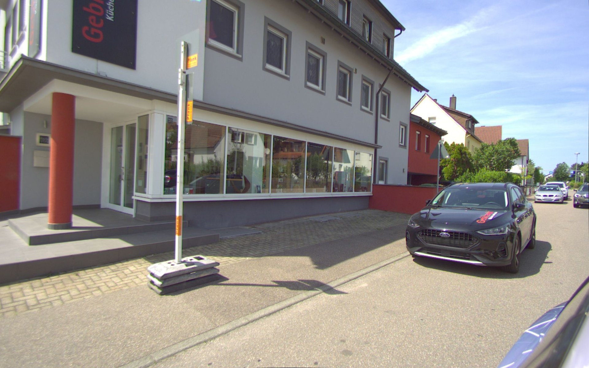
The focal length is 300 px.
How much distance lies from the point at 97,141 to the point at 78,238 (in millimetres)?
3965

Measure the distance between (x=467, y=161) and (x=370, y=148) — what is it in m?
18.7

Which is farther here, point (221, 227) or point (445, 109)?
point (445, 109)

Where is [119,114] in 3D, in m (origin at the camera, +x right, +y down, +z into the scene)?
(-4.01, -1.49, 7.12)

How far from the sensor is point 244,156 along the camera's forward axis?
8.79 m

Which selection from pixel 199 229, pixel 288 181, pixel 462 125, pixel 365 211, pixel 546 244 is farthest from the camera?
pixel 462 125

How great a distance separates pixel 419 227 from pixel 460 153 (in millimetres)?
24645

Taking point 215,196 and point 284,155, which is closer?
point 215,196

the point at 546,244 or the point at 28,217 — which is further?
the point at 546,244

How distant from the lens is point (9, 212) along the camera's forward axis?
23.4 ft

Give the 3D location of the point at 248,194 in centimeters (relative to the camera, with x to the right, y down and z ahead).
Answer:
(-114, 36, 825)

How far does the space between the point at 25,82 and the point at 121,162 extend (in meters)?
2.68

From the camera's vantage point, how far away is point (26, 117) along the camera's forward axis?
7.10 metres

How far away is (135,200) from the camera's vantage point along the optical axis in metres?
6.90

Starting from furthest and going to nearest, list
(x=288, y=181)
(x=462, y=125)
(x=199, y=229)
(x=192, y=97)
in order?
(x=462, y=125), (x=288, y=181), (x=199, y=229), (x=192, y=97)

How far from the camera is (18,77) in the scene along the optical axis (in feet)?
17.1

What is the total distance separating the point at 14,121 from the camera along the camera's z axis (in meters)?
8.12

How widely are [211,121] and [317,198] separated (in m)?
4.98

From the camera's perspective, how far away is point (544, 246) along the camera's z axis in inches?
283

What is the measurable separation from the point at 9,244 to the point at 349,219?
323 inches

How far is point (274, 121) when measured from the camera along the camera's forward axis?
8.43 meters

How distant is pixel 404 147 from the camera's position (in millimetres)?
16846

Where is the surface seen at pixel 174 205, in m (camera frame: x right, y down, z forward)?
(-2.62, 0.55, 6.84)
